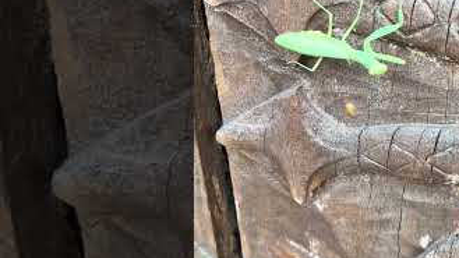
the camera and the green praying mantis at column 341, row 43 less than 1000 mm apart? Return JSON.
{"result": true}
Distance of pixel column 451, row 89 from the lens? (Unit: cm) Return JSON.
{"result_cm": 65.3}
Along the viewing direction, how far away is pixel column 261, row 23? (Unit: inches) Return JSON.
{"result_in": 26.7}
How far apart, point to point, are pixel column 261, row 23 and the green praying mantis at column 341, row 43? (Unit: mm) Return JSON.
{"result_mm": 53}
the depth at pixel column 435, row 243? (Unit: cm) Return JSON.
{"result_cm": 68.1}
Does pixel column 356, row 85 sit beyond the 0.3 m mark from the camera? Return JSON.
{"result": true}
